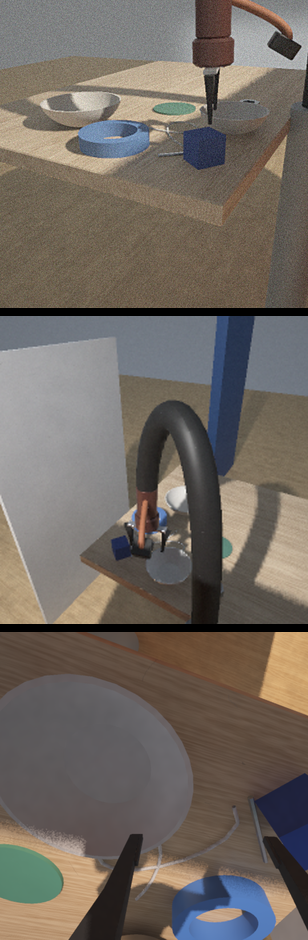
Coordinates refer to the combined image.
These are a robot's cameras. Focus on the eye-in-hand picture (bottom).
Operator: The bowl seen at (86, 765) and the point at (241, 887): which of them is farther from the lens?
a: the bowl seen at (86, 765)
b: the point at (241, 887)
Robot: b
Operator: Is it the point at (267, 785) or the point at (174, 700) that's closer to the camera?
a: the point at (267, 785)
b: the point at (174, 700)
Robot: b
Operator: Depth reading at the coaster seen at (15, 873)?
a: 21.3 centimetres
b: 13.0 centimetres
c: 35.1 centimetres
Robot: a
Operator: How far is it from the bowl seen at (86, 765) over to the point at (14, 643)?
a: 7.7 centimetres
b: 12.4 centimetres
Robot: a
